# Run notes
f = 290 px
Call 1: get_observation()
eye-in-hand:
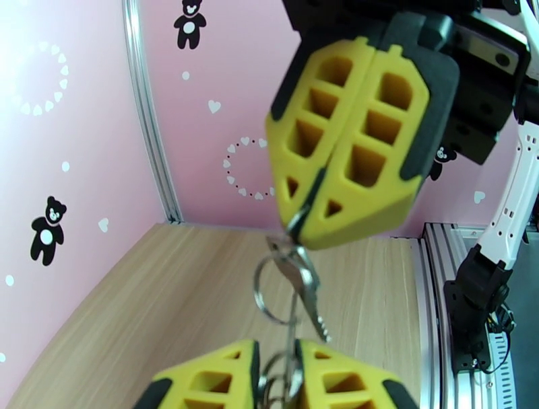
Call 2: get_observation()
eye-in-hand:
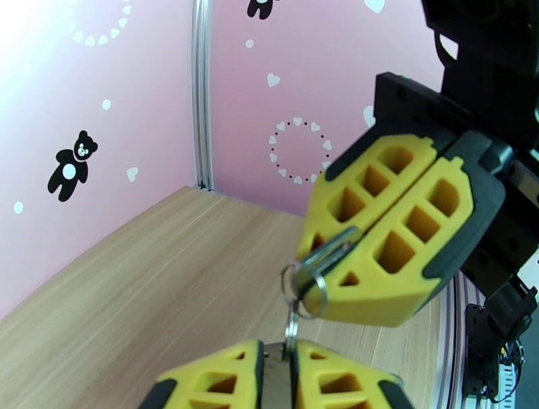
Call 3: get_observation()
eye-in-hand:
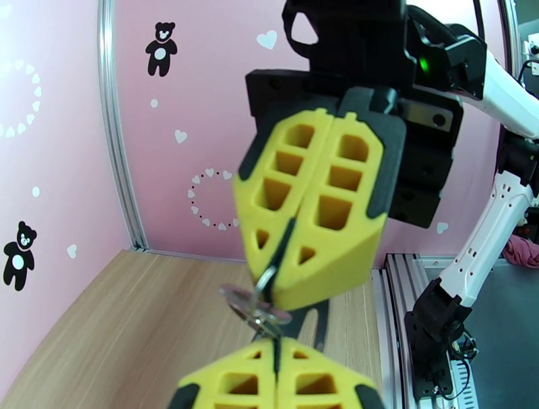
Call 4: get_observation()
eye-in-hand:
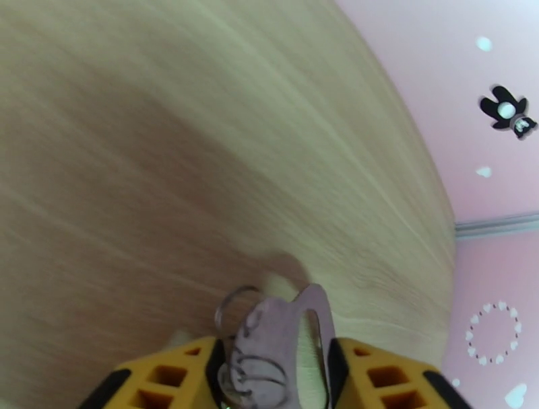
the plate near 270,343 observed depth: 9.0 cm
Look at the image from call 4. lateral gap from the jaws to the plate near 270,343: left by 0.4 cm
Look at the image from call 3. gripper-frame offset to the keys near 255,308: left by 0.8 cm, then up by 2.1 cm, then forward by 0.1 cm
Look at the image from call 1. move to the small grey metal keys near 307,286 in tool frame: right by 0.8 cm, then up by 2.2 cm, then forward by 0.9 cm
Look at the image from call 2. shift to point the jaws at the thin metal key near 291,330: right by 0.3 cm, then up by 1.0 cm
